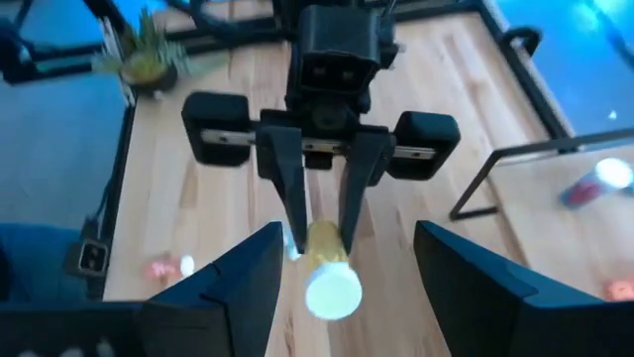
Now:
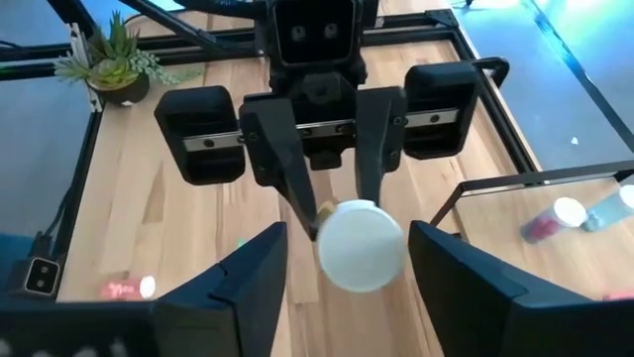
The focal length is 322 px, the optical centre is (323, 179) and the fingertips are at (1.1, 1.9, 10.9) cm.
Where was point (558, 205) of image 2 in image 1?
[600, 167]
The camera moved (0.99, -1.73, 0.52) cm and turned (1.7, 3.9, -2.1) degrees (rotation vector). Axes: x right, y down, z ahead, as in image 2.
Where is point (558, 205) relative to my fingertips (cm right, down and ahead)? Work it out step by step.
Match in image 1: (600, 167)
Lens distortion: small
With the camera's turn undone = (600, 167) rotated by (-1.7, -3.9, 2.1) degrees = (564, 186)
Disparity in y = 186 − 205 = -19 px
Pixels from centre = 186 − 179 = 7 px
Depth = (focal length × move down − pixels from centre × move ahead) ÷ disparity = (322 × (-1.73) − 7 × 0.52) ÷ (-19) = (-557.06 − 3.64) ÷ (-19) = -560.7 ÷ (-19) = 29.5 cm
Right of the camera ≈ 21.8 cm
Down from the camera ≈ 2.5 cm
From the fingertips = (right, down, depth) − fingertips = (21.8, 2.5, 29.5) − (1.1, 1.9, 10.9) = (20.7, 0.6, 18.6) cm
If I closed now, would that point be between the fingertips? no
